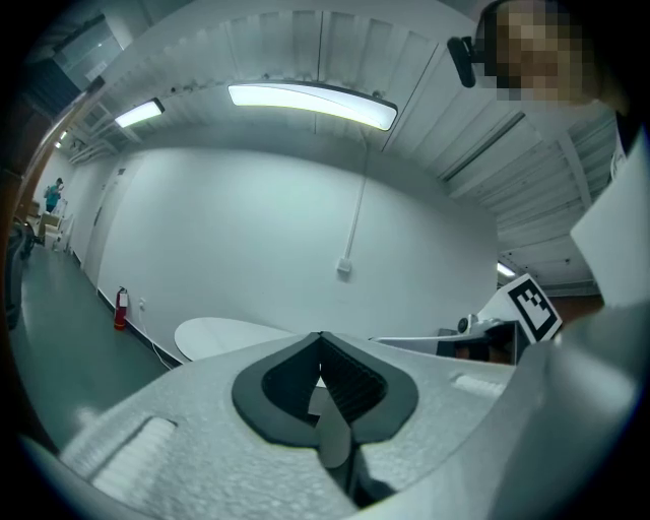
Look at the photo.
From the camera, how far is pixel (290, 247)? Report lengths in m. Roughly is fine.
1.2 m
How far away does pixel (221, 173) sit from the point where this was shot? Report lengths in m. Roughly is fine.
1.2 m
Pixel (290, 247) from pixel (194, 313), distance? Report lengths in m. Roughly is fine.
1.0 m
